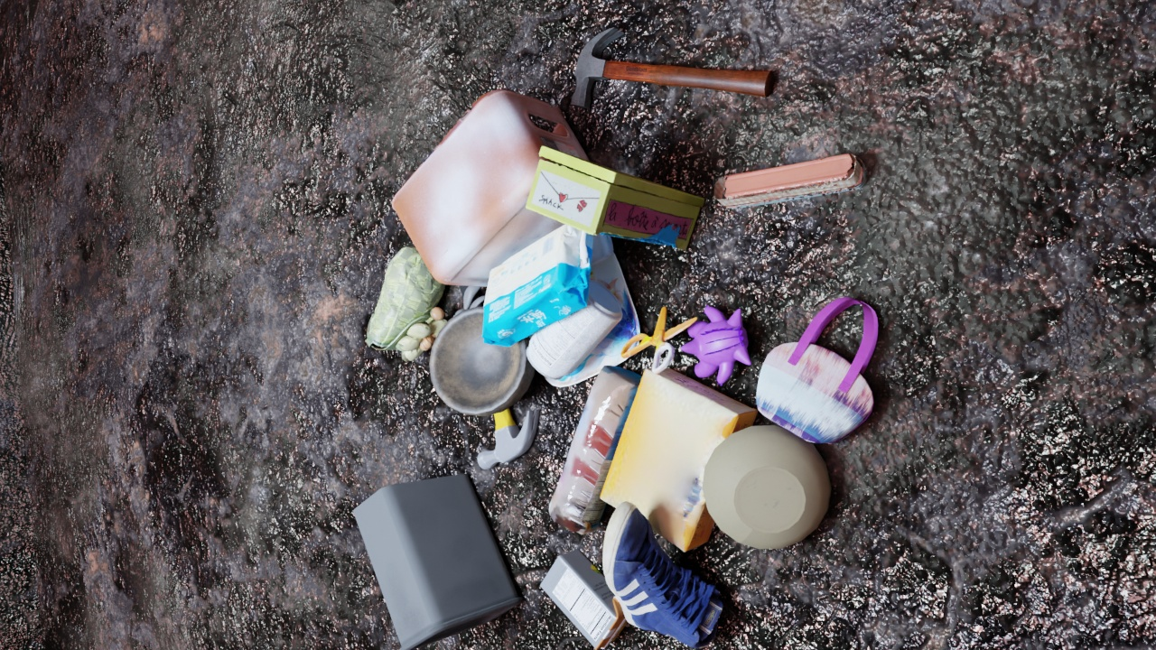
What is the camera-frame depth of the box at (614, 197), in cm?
105.0
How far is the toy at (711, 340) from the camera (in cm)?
105.5
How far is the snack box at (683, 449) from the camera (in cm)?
107.6
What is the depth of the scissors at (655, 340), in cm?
108.9
